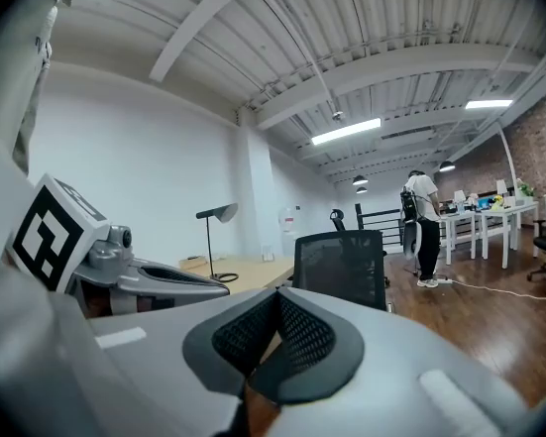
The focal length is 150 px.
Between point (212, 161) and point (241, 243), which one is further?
point (241, 243)

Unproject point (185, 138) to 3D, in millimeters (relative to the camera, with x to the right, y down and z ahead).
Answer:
(-1004, -905, 1448)

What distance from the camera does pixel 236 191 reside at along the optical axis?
6.688 ft

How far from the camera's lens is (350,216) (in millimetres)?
4634

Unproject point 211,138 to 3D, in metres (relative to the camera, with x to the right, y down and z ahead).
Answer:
(-0.819, -1.049, 1.750)

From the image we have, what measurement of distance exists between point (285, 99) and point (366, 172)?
382.5cm

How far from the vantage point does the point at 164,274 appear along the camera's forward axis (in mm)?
139

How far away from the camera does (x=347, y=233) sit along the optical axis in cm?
73.5

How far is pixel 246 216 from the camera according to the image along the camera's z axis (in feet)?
6.634

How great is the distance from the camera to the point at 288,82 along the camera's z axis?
1.663 metres

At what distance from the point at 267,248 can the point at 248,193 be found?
3.149ft

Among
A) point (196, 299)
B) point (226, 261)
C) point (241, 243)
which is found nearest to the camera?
point (196, 299)

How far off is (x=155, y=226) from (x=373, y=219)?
4.374m

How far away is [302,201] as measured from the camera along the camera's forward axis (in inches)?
148.11

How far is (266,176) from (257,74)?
1.456 metres

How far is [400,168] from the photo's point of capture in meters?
3.664

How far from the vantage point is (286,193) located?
10.436 ft

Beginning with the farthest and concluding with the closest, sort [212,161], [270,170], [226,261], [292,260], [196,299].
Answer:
[270,170] → [212,161] → [226,261] → [292,260] → [196,299]

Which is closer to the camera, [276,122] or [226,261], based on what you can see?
[226,261]

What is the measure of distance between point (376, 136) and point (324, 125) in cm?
130.9

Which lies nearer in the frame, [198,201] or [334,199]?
[198,201]

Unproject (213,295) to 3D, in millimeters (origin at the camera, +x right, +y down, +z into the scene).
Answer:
(-56, 72, 127)

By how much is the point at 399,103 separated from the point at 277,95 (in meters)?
2.471
